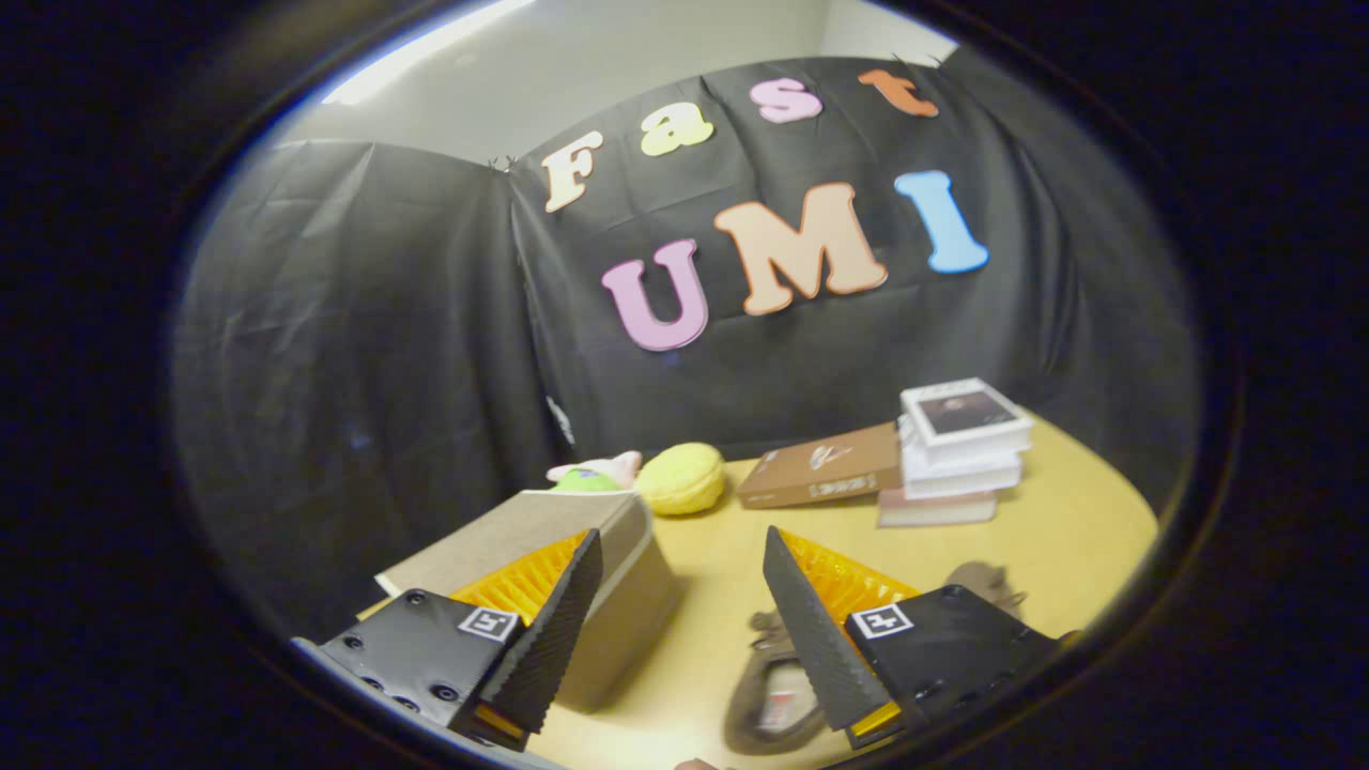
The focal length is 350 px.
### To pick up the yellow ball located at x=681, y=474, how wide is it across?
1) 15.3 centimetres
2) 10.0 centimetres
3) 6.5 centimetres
1

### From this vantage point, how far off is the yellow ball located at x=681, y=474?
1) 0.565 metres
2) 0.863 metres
1

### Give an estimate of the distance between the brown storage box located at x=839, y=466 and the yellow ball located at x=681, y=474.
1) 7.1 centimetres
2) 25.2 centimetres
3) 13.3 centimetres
2

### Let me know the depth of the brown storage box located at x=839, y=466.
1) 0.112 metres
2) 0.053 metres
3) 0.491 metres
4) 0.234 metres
3

